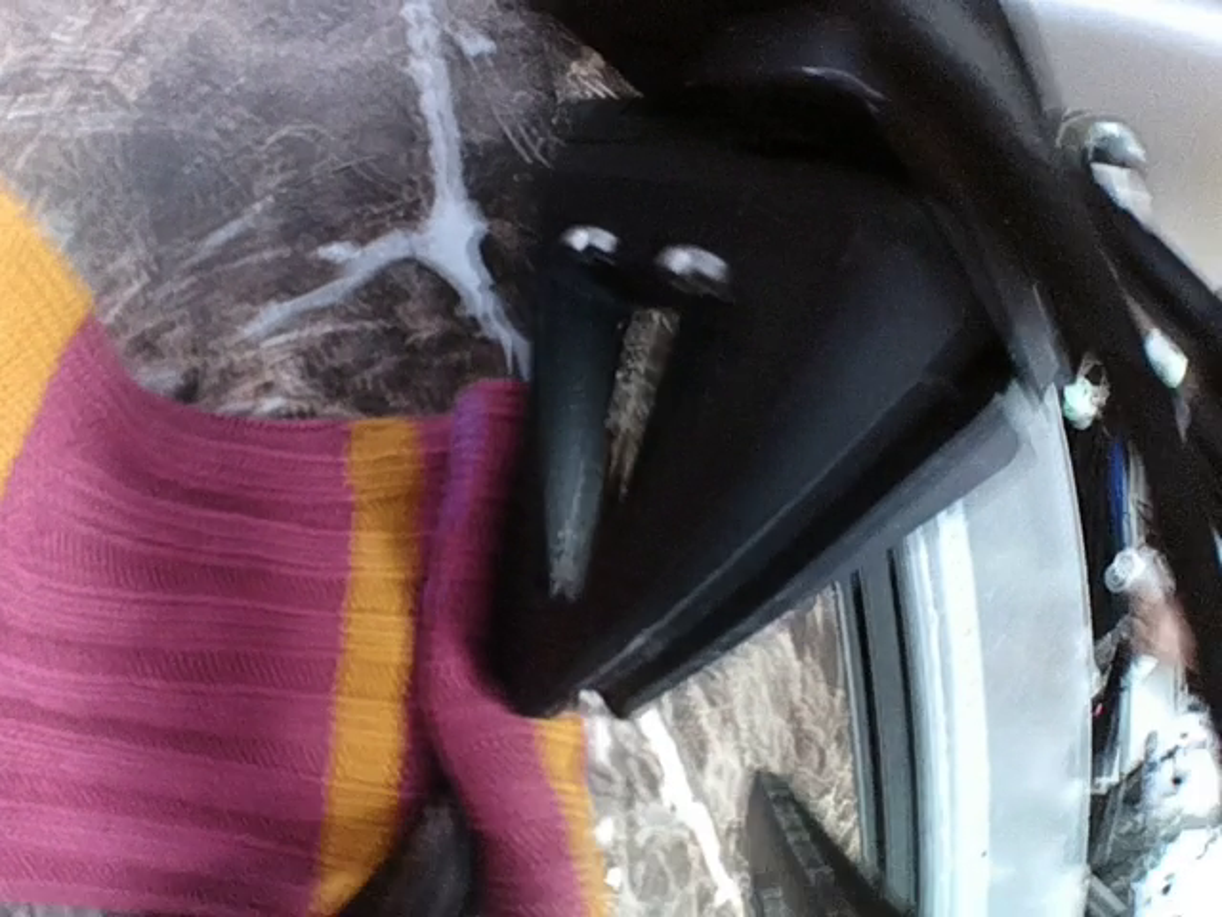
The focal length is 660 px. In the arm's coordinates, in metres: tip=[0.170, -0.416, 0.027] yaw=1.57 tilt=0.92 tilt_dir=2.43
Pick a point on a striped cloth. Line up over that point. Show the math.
Striped cloth: at (243, 602)
Where the gripper would land: (538, 785)
Offset right in the image ≈ -0.052 m
Offset up in the image ≈ 0.031 m
Image right, in the arm's axes = (cos(yaw), sin(yaw)) = (cos(1.57), sin(1.57)) = (0.001, 1.000)
Image up, in the arm's axes = (-sin(yaw), cos(yaw)) = (-1.000, 0.001)
Move = offset right * image right + offset up * image up = -0.052 * (0.001, 1.000) + 0.031 * (-1.000, 0.001) = (-0.031, -0.052) m
Goal = tip + move = (0.170, -0.416) + (-0.031, -0.052) = (0.139, -0.468) m
Length of the move = sqrt((-0.031)^2 + (-0.052)^2) = 0.061 m
Already lined up (within 0.02 m)? 0.061 >= 0.02, so no
